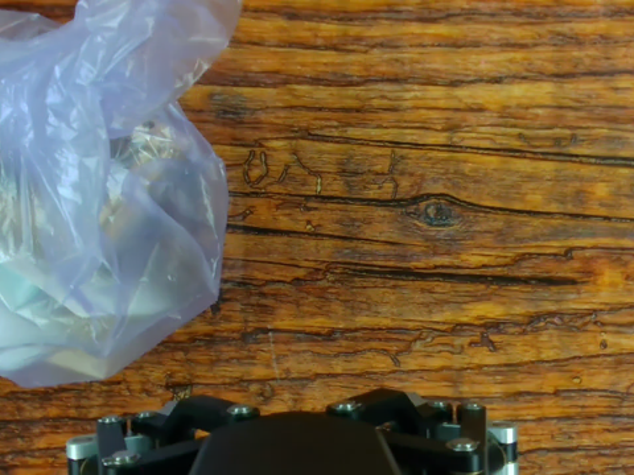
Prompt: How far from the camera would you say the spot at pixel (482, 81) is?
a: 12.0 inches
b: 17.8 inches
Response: b

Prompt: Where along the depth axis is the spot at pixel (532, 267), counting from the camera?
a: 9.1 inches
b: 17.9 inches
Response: b

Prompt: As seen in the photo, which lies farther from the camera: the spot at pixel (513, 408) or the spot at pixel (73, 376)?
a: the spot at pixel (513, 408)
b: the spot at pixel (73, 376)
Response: a

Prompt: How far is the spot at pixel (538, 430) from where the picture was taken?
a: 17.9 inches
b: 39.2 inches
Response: a

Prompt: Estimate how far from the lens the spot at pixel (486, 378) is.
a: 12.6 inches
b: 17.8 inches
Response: b

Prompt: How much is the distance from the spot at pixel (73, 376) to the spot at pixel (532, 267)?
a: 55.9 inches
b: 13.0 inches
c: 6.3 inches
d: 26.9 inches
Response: b

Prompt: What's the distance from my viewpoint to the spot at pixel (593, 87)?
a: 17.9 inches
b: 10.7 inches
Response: a

